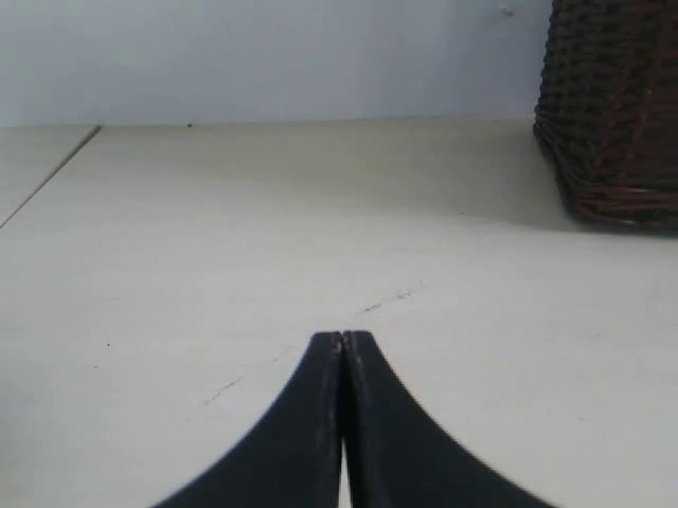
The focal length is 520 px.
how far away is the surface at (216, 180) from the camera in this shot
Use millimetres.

563

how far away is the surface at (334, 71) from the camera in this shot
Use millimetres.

646

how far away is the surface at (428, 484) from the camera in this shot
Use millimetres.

62

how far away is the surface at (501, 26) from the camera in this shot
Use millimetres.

601

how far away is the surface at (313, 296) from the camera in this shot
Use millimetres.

397

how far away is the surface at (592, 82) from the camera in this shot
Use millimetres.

420

